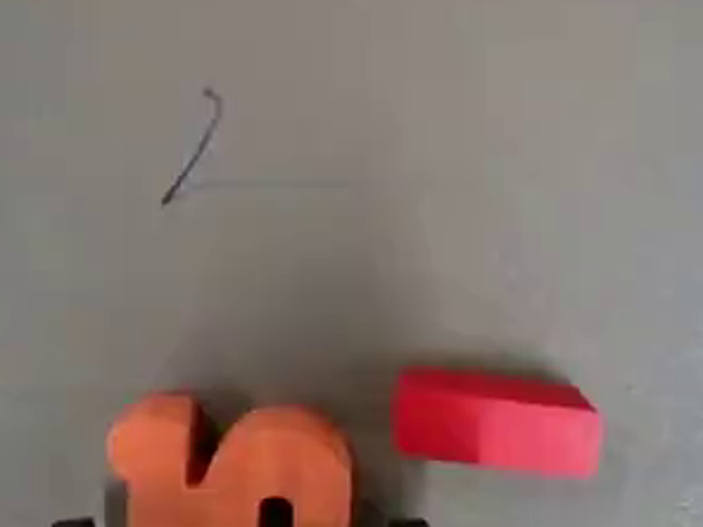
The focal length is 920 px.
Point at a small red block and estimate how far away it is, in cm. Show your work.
Position in the image: (450, 416)
Edges: (394, 407), (598, 436)
Size in the image = sqrt((598 - 394)**2 + (436 - 407)**2) = 206 px
Real size ~ 3.2 cm
Depth = focal length * real size / size in the image = 920 * 3.2 / 206 = 14.3 cm
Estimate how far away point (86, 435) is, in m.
0.157
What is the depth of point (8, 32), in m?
0.148
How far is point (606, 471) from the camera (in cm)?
15.3
